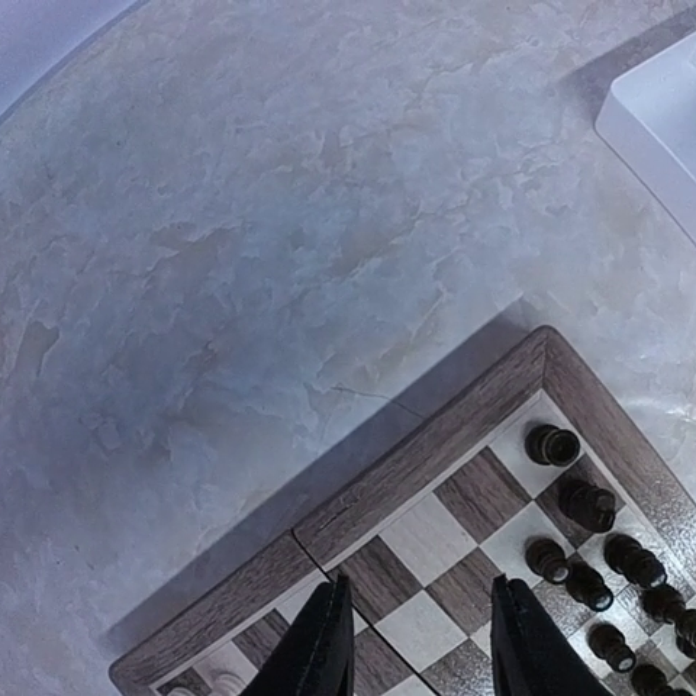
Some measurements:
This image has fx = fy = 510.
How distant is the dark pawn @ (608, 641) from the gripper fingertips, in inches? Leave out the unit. 5.6
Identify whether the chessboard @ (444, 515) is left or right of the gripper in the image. right
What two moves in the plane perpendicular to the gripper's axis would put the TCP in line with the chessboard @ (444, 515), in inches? 0.4 right and 2.6 down
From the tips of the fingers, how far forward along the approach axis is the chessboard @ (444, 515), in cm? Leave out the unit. 9.1
